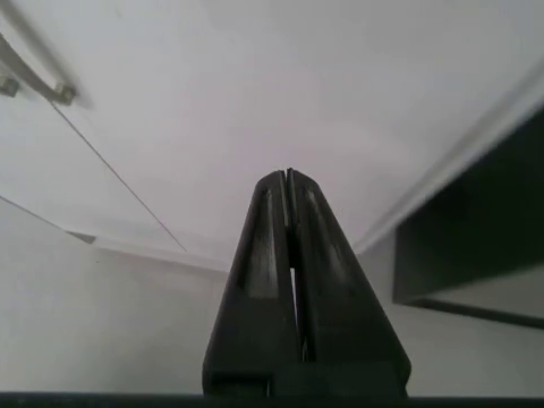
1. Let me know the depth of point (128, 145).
The depth is 0.312 meters.
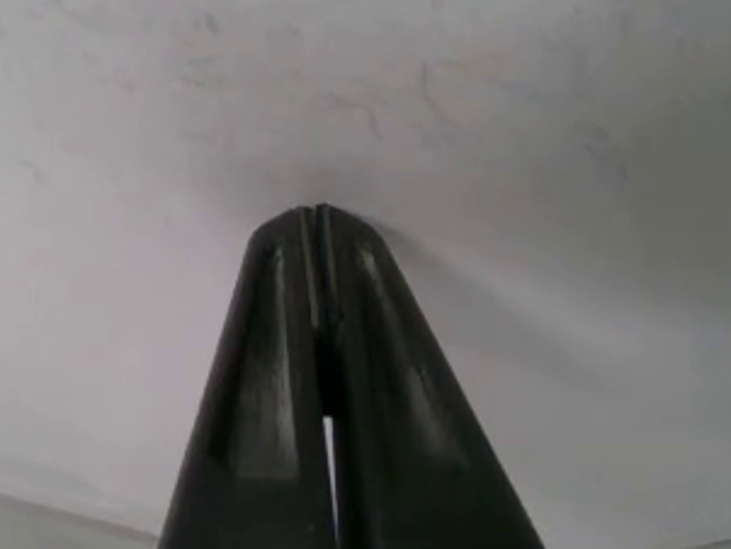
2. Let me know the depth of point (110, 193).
The depth is 0.146 meters.
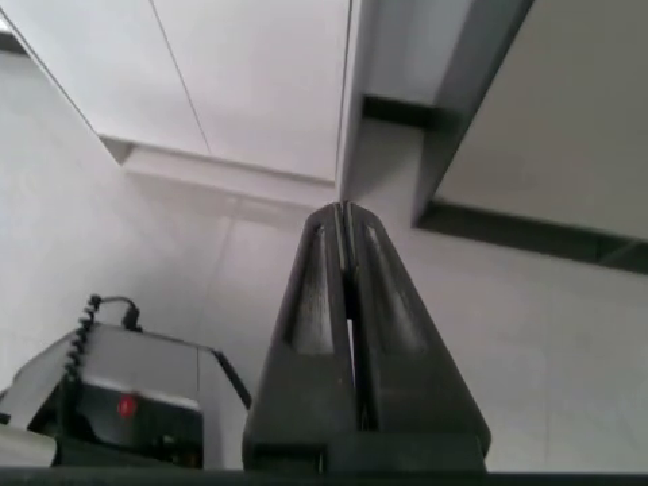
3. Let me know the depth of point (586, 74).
The depth is 0.642 meters.
